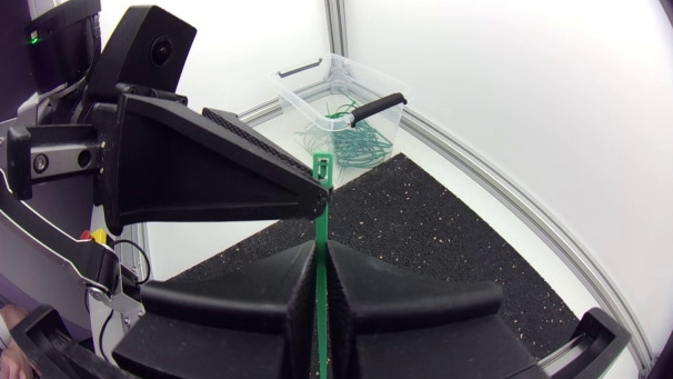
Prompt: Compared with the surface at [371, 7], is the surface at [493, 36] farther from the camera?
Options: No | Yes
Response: No

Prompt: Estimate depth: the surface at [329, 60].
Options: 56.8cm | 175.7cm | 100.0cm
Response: 56.8cm

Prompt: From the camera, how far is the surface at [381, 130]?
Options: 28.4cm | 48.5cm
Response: 48.5cm

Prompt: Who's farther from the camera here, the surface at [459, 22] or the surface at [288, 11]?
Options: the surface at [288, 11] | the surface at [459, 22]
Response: the surface at [288, 11]

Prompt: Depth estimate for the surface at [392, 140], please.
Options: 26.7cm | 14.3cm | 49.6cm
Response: 49.6cm

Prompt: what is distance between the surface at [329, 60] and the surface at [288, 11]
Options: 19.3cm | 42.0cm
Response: 19.3cm

